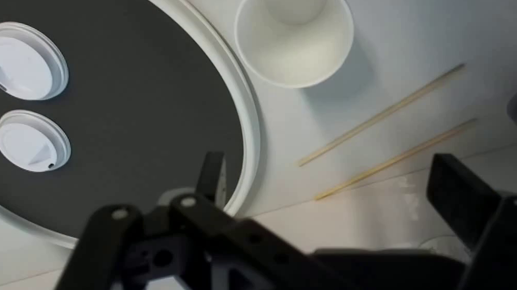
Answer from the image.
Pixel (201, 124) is 2.4 cm above the table.
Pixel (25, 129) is 3.7 cm above the table.
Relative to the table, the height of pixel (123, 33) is 2.3 cm.
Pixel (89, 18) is 2.3 cm above the table.
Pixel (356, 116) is 0.0 cm above the table.
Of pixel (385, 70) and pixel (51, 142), pixel (385, 70) is lower.
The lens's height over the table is 38.5 cm.
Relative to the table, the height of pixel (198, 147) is 2.4 cm.
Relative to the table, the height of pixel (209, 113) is 2.5 cm.
